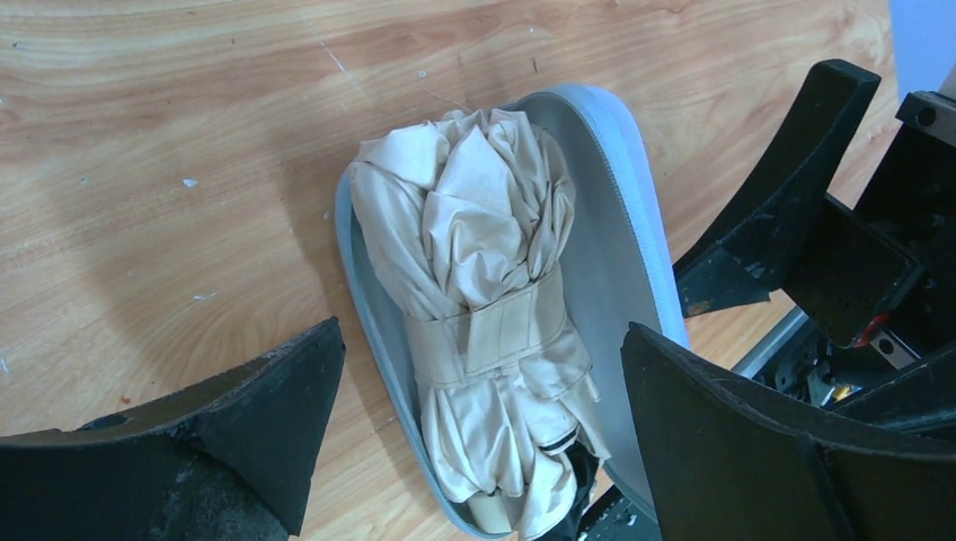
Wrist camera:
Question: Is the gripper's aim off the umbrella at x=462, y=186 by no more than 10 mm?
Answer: No.

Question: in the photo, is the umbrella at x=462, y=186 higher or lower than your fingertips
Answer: Higher.

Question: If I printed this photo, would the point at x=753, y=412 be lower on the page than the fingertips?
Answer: Yes.

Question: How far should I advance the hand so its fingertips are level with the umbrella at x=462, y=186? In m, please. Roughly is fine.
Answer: 0.04

